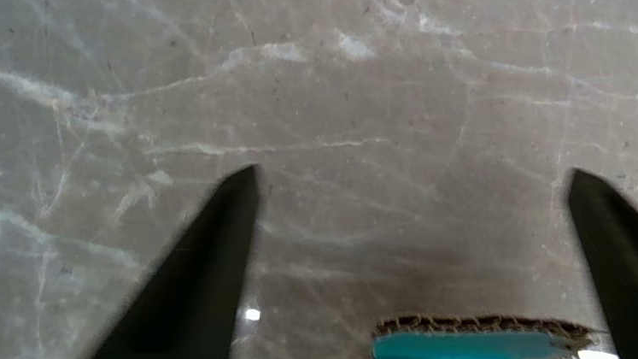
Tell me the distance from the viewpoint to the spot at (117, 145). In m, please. approximately 0.166 m
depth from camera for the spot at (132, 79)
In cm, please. approximately 16.9 cm
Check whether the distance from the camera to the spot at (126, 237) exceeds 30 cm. no
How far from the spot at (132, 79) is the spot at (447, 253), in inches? approximately 4.1 in
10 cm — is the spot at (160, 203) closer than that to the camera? no
